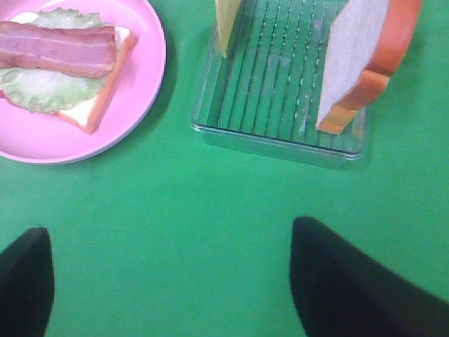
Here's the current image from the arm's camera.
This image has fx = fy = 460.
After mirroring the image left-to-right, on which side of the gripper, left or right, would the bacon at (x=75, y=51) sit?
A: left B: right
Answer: B
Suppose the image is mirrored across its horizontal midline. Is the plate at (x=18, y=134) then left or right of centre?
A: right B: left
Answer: B
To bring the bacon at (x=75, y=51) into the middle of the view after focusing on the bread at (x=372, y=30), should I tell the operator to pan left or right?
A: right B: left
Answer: B
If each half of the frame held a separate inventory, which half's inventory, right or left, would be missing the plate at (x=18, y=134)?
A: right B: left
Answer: A
